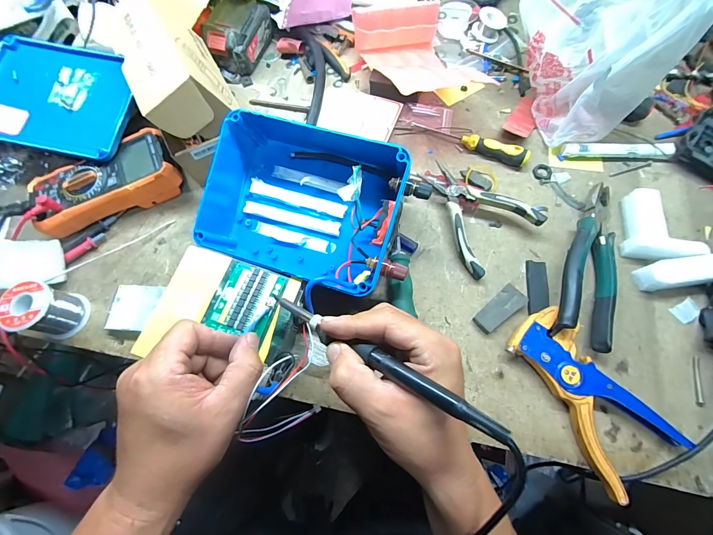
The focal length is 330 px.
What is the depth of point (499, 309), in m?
0.356
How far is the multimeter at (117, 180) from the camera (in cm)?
42.5
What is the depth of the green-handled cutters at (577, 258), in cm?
36.4
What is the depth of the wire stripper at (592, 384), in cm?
32.3
